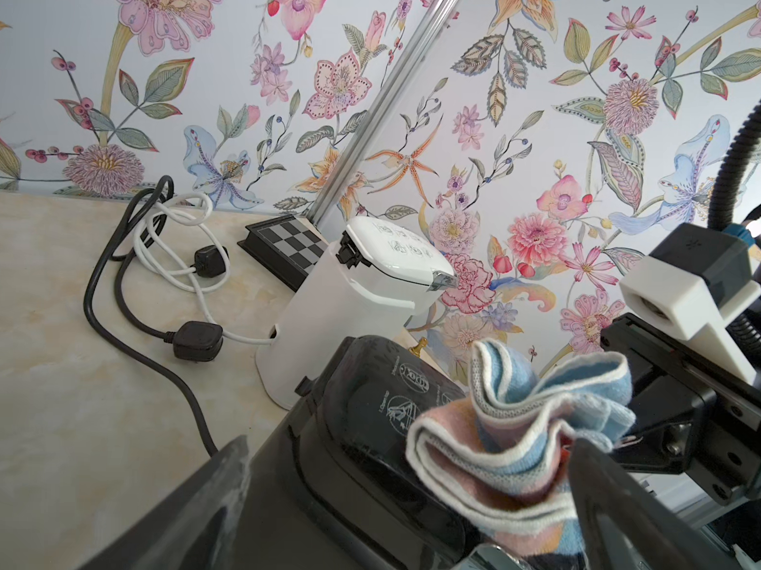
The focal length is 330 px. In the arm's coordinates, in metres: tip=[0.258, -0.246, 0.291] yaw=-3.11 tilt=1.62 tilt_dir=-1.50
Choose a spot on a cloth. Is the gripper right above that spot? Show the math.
Cloth: pixel (484, 465)
Where the gripper would land: below the image
Error right in the image ~ 0.044 m
Error up in the image ~ 0.024 m
Image right, in the arm's axes = (cos(yaw), sin(yaw)) = (cos(-3.11), sin(-3.11)) = (-1.000, -0.032)
Image up, in the arm's axes = (-sin(yaw), cos(yaw)) = (0.032, -1.000)
Move = error right * image right + error up * image up = 0.044 * (-1.000, -0.032) + 0.024 * (0.032, -1.000) = (-0.043, -0.025) m
New position = tip + move = (0.258, -0.246) + (-0.043, -0.025) = (0.215, -0.271) m
Distance to move = sqrt((-0.043)**2 + (-0.025)**2) = 0.050 m
Lined up (within 0.02 m)? 0.050 >= 0.02, so no
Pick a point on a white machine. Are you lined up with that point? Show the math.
White machine: pixel (381, 274)
Where the gripper would land: below the image
Error right in the image ~ 0.006 m
Error up in the image ~ 0.256 m
Image right, in the arm's axes = (cos(yaw), sin(yaw)) = (cos(-3.11), sin(-3.11)) = (-1.000, -0.032)
Image up, in the arm's axes = (-sin(yaw), cos(yaw)) = (0.032, -1.000)
Move = error right * image right + error up * image up = 0.006 * (-1.000, -0.032) + 0.256 * (0.032, -1.000) = (0.002, -0.256) m
New position = tip + move = (0.258, -0.246) + (0.002, -0.256) = (0.260, -0.502) m
Distance to move = sqrt(0.002**2 + (-0.256)**2) = 0.256 m
Lined up (within 0.02 m)? 0.256 >= 0.02, so no
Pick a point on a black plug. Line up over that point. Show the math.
Black plug: pixel (197, 338)
Where the gripper would land: below the image
Error right in the image ~ -0.120 m
Error up in the image ~ 0.240 m
Image right, in the arm's axes = (cos(yaw), sin(yaw)) = (cos(-3.11), sin(-3.11)) = (-1.000, -0.032)
Image up, in the arm's axes = (-sin(yaw), cos(yaw)) = (0.032, -1.000)
Move = error right * image right + error up * image up = -0.120 * (-1.000, -0.032) + 0.240 * (0.032, -1.000) = (0.128, -0.236) m
New position = tip + move = (0.258, -0.246) + (0.128, -0.236) = (0.386, -0.482) m
Distance to move = sqrt(0.128**2 + (-0.236)**2) = 0.268 m
Lined up before moving (within 0.02 m)? 0.268 >= 0.02, so no
